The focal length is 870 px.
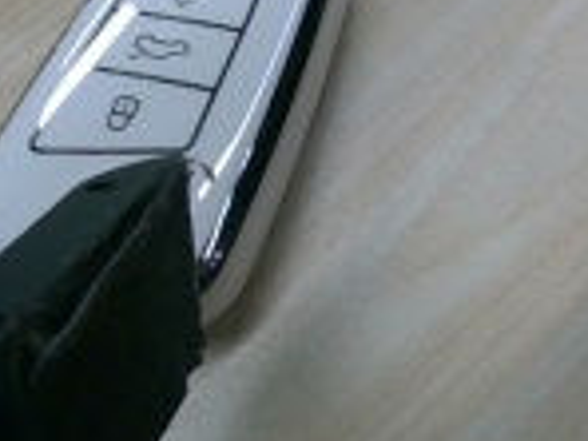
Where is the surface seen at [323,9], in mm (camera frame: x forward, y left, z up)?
(124, -4, 31)

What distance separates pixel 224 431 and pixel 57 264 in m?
0.05

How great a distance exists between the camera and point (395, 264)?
122 mm

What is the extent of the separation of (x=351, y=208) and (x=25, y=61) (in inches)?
2.35

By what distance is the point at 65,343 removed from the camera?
0.07m

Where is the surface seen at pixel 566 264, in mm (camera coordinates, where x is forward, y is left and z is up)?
(117, -38, -6)

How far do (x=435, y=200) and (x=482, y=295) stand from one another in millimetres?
16

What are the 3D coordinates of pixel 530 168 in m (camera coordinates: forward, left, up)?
(0.124, -0.035, 0.007)

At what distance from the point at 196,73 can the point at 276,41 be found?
0.01 m

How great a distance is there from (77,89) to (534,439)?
77 mm

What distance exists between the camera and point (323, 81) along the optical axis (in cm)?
13.5

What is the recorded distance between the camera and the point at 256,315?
0.12 m

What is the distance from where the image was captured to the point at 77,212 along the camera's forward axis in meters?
0.08

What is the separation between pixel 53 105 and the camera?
12.4 centimetres

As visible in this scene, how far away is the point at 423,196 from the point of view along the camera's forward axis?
0.411 ft

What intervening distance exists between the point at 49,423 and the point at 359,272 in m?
0.06

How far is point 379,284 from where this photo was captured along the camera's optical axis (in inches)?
4.80

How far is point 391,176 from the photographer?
0.13 m
